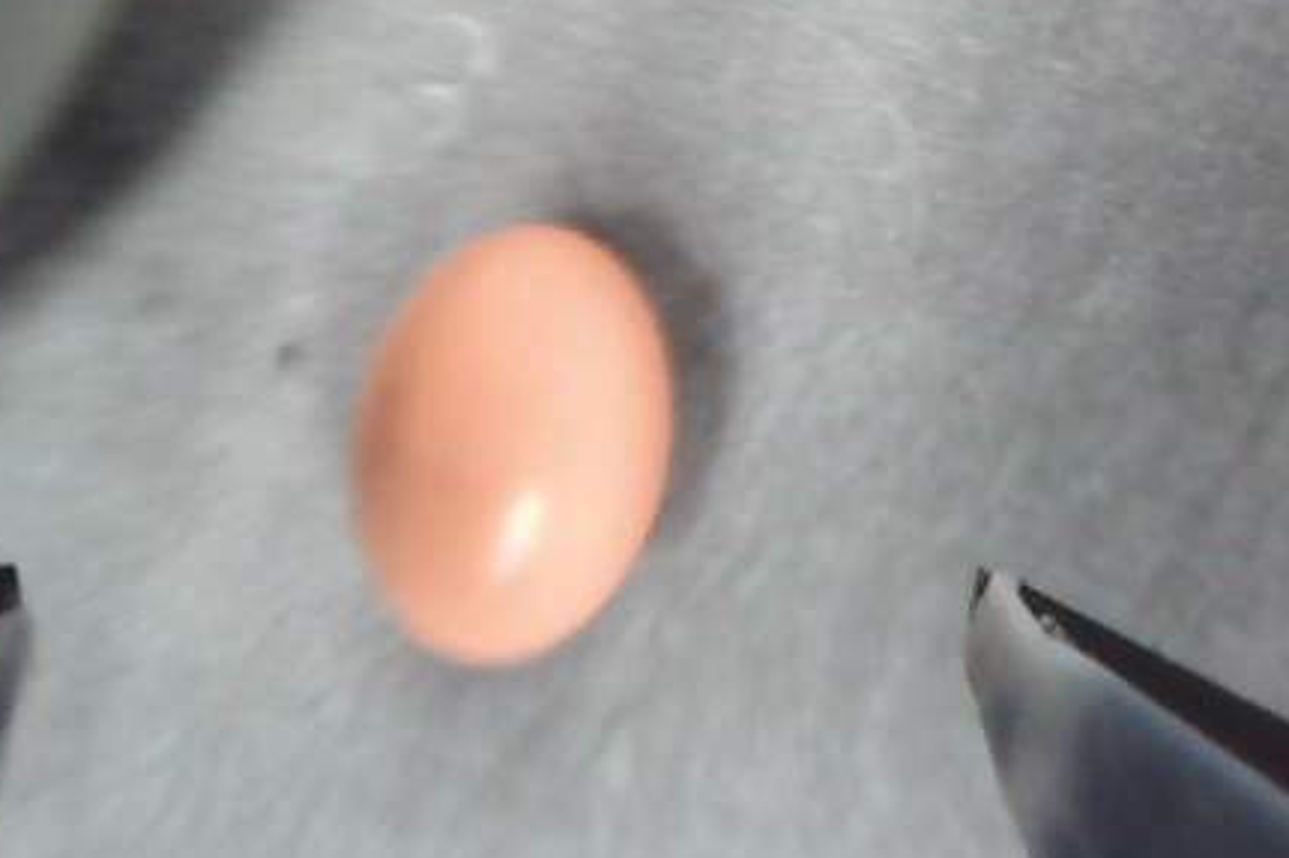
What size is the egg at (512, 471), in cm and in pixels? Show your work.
Real size: about 5.9 cm
Endpoints: (512, 225), (512, 662)
Size in pixels = 662 - 225 = 437 px
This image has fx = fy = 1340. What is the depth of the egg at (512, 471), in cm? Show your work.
Distance = focal length * real size / size in pixels = 1340 * 5.9 / 437 = 18.1 cm
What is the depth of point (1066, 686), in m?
0.114
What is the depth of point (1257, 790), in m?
0.091
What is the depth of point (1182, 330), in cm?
20.1
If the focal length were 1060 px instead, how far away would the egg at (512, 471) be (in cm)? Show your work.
Distance = focal length * real size / size in pixels = 1060 * 5.9 / 437 = 14.3 cm
